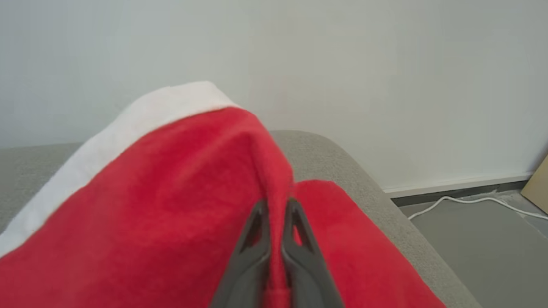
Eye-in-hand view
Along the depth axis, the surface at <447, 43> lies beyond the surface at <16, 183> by 377mm.
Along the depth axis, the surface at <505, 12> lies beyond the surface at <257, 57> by 86mm.
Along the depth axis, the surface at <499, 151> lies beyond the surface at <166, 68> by 406mm.
